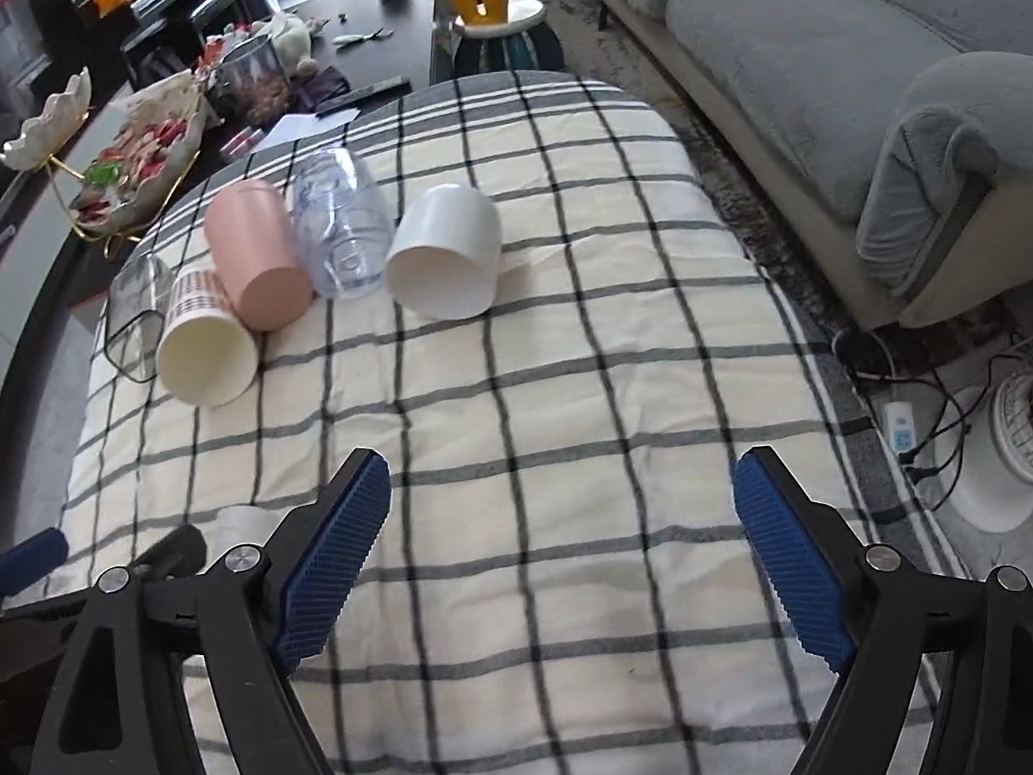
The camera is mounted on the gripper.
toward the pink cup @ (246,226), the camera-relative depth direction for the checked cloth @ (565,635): farther
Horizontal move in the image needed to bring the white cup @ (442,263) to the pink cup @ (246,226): left.
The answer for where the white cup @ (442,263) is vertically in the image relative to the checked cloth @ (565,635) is up.
